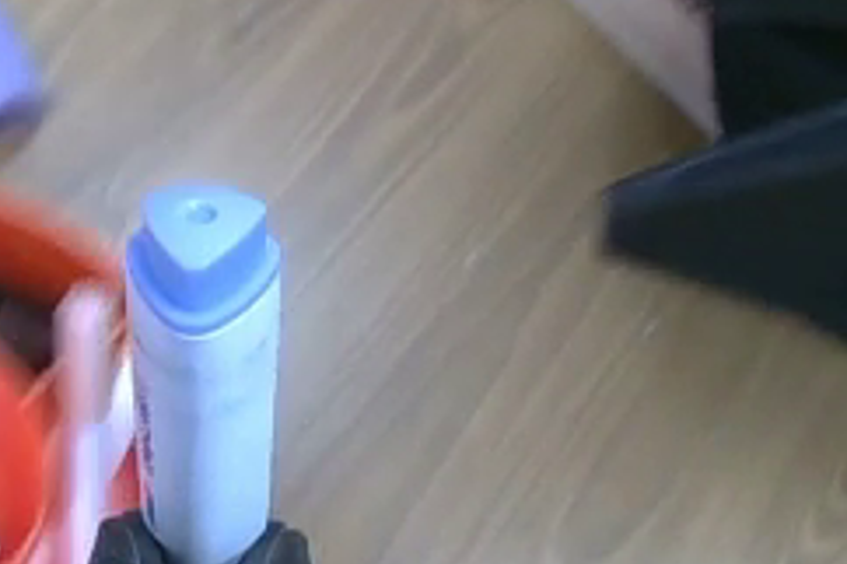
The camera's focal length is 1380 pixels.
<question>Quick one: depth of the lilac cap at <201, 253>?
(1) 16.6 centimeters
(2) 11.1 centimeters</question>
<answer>(2)</answer>
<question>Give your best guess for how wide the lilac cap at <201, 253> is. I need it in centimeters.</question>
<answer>1.3 centimeters</answer>
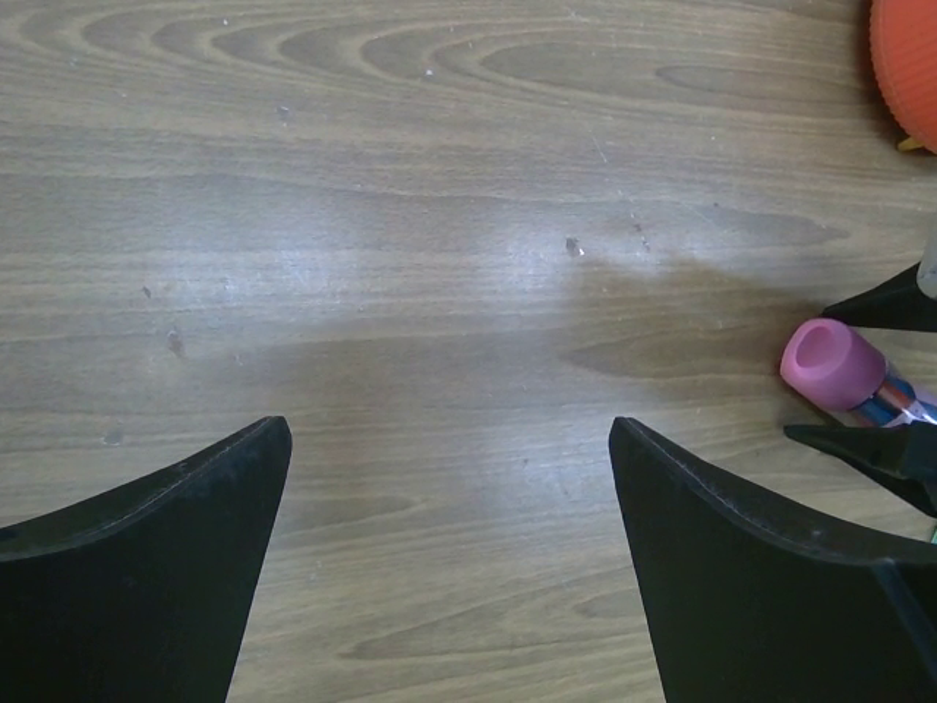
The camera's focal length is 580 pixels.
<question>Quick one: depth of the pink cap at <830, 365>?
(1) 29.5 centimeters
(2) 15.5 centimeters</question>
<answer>(1)</answer>
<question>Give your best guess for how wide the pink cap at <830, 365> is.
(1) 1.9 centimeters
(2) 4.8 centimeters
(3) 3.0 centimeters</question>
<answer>(2)</answer>
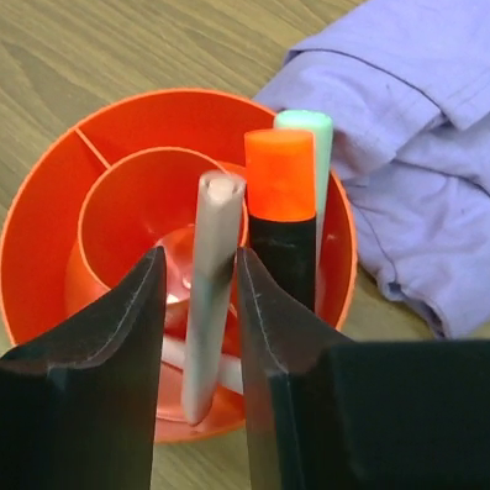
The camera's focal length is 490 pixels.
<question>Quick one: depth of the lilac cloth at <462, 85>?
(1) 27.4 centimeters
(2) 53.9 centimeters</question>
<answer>(1)</answer>
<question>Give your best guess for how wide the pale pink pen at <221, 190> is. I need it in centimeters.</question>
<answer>1.2 centimeters</answer>
